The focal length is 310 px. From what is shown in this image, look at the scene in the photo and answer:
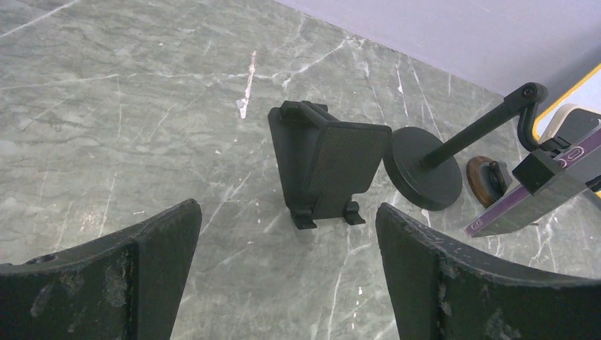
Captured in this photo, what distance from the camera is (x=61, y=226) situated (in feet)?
0.683

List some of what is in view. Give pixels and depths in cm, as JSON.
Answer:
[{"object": "purple-cased phone", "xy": [560, 180], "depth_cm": 21.8}, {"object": "empty black phone stand", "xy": [327, 164], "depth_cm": 24.8}, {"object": "round-based arm stand", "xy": [424, 167], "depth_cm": 36.4}]

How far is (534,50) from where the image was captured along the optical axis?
0.511 metres

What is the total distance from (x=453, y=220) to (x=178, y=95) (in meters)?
0.339

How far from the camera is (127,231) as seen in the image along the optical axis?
0.328 feet

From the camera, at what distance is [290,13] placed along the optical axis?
17.01 inches

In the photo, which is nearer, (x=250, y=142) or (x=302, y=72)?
(x=250, y=142)

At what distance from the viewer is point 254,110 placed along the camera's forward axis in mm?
324

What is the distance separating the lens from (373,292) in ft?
0.915

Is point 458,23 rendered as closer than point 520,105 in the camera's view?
No

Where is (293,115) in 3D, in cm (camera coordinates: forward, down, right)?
(31.9, -5.9, -0.7)

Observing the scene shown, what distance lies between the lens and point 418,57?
0.515m

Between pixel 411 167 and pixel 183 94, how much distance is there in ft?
0.856

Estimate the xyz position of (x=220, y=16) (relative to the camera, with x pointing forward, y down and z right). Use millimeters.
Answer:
(371, -190, -97)

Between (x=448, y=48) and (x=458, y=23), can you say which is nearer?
(x=458, y=23)

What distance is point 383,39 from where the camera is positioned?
487 millimetres

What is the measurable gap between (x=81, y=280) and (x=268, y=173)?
0.228 meters

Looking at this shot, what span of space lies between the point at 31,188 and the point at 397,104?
0.409 m
